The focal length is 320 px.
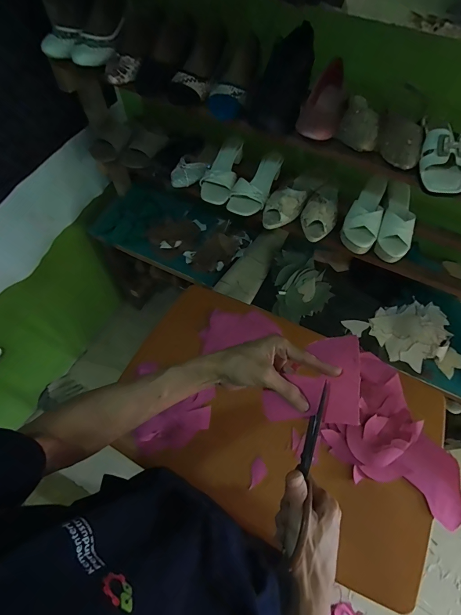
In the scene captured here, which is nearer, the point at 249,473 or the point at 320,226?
the point at 249,473

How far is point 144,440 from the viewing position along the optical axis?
0.702 m

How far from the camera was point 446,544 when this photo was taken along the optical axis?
1206 millimetres

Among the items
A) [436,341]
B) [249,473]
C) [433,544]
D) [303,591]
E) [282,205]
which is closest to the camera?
[303,591]

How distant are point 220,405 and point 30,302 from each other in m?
0.797

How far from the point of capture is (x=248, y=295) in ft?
3.228

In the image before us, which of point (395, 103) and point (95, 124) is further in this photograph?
point (95, 124)

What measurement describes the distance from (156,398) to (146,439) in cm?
35.9

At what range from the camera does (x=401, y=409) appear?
750mm

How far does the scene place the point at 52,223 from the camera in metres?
0.963

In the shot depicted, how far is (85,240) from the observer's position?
3.788 ft

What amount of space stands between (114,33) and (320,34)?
45.7 centimetres

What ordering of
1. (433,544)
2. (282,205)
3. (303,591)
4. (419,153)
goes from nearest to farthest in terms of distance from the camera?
(303,591), (419,153), (282,205), (433,544)

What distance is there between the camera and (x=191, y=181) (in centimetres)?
88.2

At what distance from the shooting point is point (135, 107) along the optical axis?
103.6cm

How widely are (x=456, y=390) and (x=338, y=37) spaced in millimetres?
978

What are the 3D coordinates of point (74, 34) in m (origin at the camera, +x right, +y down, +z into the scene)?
(-0.331, -0.577, 0.678)

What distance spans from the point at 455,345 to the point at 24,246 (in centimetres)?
130.4

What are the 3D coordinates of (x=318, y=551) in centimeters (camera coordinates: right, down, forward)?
(9.3, 25.6, 33.7)

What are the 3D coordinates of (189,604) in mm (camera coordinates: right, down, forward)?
(-36, 262, 283)

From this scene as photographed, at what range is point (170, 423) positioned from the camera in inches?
28.42

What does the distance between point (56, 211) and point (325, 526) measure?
1010mm
